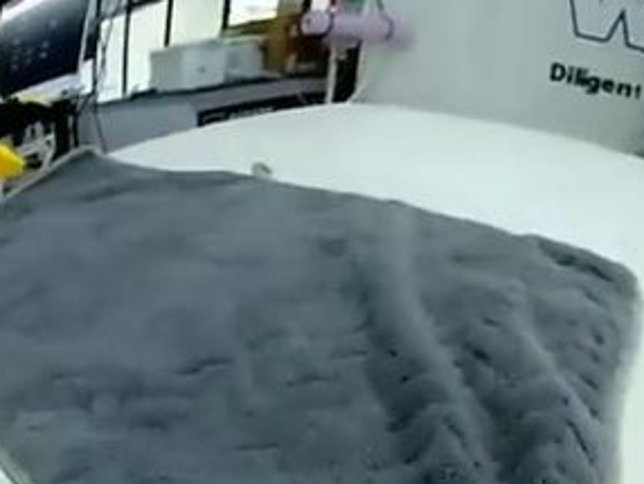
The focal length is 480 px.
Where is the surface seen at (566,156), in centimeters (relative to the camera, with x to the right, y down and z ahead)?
(36.8, -15.2, 68.0)

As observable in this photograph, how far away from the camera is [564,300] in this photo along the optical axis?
0.232 metres

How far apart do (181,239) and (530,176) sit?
0.388m

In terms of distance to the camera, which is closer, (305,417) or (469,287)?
(305,417)

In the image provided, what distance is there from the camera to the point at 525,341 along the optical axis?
0.189m

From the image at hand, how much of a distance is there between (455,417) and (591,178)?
1.672 ft

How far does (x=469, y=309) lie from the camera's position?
0.729 ft

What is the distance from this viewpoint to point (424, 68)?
271.1 cm

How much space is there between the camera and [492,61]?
2.518m

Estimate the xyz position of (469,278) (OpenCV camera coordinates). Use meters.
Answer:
(0.082, 0.019, 0.256)

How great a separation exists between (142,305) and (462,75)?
8.901 feet

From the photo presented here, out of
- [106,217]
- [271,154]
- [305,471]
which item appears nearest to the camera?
[305,471]

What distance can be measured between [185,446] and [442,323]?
126 millimetres

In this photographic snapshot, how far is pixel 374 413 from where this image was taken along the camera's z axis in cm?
16.5

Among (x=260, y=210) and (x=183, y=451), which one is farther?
(x=260, y=210)

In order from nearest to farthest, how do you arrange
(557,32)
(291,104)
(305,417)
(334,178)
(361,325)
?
(305,417) < (361,325) < (334,178) < (557,32) < (291,104)

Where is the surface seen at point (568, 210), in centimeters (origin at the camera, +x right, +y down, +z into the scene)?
(22.1, -3.7, 40.0)

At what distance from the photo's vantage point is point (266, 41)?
2.869m

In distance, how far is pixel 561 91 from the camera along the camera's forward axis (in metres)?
2.336

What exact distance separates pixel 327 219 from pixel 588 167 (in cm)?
46.5

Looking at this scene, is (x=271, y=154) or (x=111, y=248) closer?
(x=111, y=248)

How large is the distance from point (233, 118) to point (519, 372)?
2496 mm

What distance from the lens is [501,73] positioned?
2.508 metres
